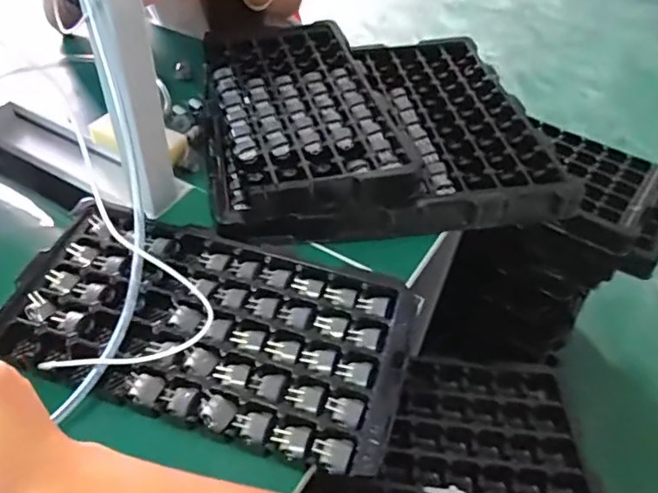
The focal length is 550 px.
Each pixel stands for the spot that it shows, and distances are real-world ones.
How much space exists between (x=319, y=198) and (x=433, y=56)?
0.38 m

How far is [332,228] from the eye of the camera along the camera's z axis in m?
0.61

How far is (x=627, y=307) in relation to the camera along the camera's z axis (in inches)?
57.76

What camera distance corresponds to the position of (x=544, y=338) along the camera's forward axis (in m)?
0.96

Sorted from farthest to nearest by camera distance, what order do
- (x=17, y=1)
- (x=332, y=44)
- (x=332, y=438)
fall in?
1. (x=17, y=1)
2. (x=332, y=44)
3. (x=332, y=438)

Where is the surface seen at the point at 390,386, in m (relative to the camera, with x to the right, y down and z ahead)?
(0.050, 0.120, 0.477)

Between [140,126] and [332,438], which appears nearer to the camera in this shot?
[332,438]

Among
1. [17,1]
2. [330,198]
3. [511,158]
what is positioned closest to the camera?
[330,198]

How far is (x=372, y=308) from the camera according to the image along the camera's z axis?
20.63 inches

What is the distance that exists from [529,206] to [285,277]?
0.28m

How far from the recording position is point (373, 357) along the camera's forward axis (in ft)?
1.57

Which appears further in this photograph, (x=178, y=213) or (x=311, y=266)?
(x=178, y=213)

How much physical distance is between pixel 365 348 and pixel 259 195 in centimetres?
19.2

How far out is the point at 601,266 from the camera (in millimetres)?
794

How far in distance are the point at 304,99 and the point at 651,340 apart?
1.15 metres

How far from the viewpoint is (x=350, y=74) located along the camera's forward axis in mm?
753

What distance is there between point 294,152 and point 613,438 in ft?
3.77

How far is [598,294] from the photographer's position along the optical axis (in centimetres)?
146.0

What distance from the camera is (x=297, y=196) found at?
1.907 feet

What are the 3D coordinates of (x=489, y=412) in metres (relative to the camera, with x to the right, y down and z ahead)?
(0.172, 0.183, 0.628)

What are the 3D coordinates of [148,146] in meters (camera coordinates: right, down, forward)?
(-0.187, -0.103, 0.557)

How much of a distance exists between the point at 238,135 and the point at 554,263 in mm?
481
